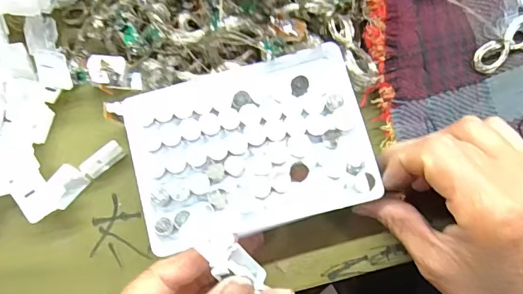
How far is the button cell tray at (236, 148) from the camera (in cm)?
24.8
